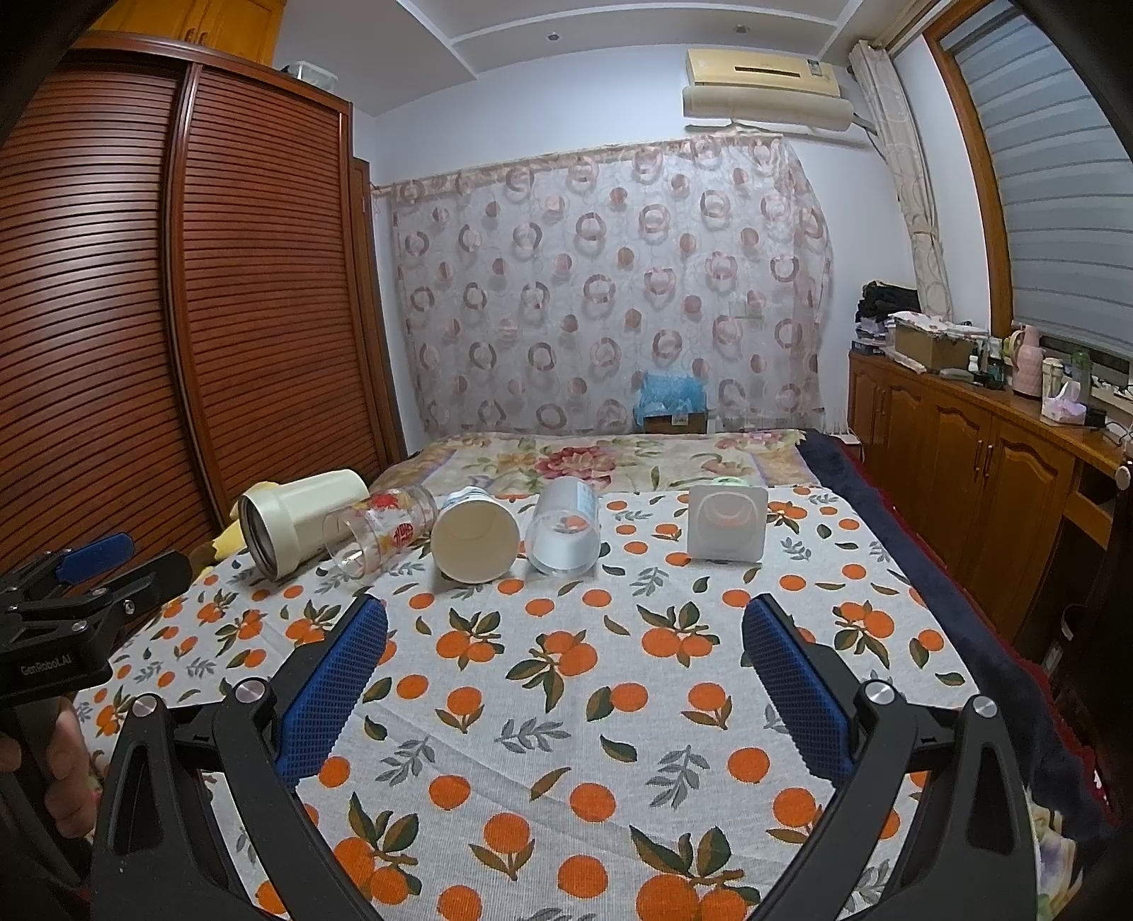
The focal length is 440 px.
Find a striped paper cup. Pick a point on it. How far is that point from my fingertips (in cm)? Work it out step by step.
Where the fingertips would meet: pixel (567, 598), depth ≈ 12.9 cm
Striped paper cup: pixel (475, 535), depth ≈ 33.5 cm
Ahead = object depth - fingertip depth = 33.5 - 12.9 = 20.6 cm
Right of the fingertips ≈ -7.0 cm
Down from the fingertips ≈ 0.9 cm
Straight-line distance = √(ahead² + right² + down²) = √(20.6² + (-7.0)² + 0.9²) = 21.8 cm
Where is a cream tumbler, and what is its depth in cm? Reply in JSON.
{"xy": [298, 521], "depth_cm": 36.0}
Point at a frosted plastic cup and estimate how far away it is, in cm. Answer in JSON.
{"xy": [565, 528], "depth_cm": 33.4}
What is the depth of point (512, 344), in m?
2.231
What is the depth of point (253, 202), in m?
0.767
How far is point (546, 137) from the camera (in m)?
1.788
